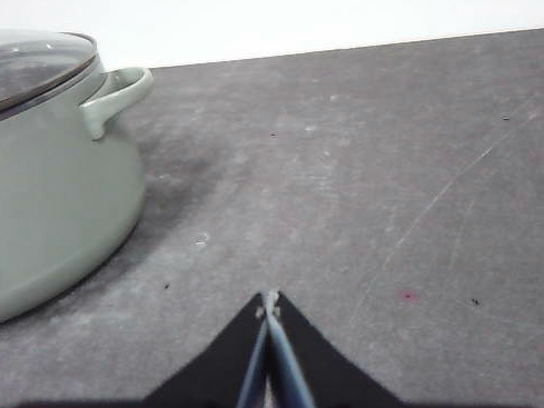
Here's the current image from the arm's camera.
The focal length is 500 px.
farther of the point at (435,2) and the point at (487,110): the point at (435,2)
the point at (502,37) depth estimate: 682mm
the point at (398,292) / the point at (502,37) distance: 523mm
Distance (the point at (46,324), the point at (398,61)): 530mm
the point at (398,61) farther than the point at (46,324) by: 334mm
depth reading for the point at (398,292): 305mm
